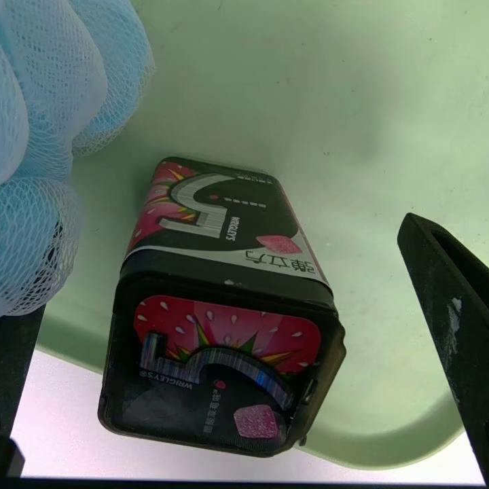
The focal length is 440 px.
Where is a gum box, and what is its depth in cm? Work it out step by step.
Location: (221, 305)
Opposite edges: (115, 290), (343, 328)
Apparent span = √((343 − 115)² + (328 − 290)²) = 231 px
True span ≈ 4.2 cm
Depth = focal length × true span / apparent span = 440 × 4.2 / 231 = 8.0 cm
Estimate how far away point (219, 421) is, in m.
0.090
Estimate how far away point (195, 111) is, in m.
0.142
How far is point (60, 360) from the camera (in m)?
0.191
